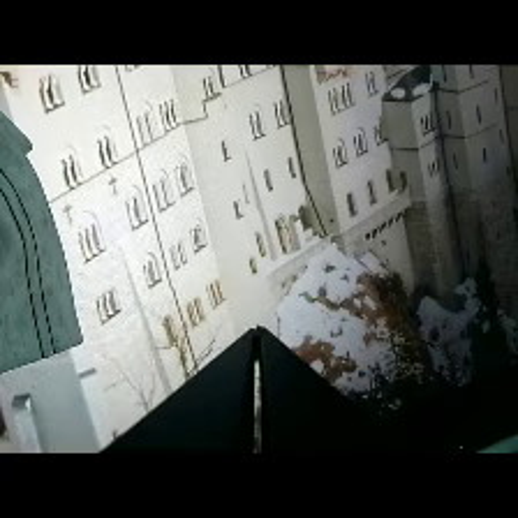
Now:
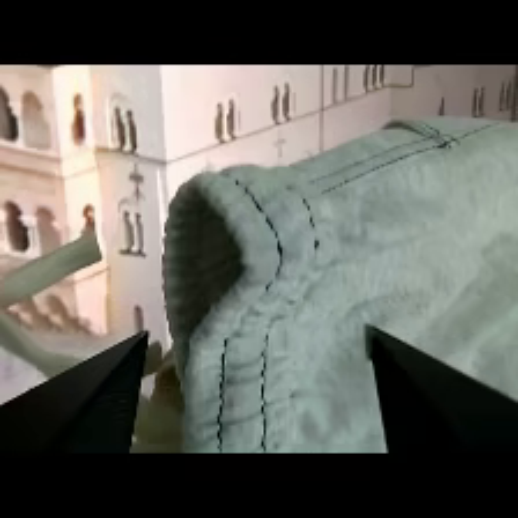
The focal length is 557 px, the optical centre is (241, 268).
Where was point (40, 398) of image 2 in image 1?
on the gripper
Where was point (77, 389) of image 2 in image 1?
on the gripper
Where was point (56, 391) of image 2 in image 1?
on the gripper
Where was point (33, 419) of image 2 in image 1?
on the gripper
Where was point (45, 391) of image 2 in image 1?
on the gripper
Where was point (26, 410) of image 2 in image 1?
on the gripper
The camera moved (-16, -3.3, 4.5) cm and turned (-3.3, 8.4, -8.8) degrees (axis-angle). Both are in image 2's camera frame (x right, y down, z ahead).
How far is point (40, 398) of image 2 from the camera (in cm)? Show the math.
In image 1: it moves with the camera, so can't triangulate
Depth: about 8.7 cm
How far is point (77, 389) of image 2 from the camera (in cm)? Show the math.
In image 1: it moves with the camera, so can't triangulate
Depth: about 9.0 cm
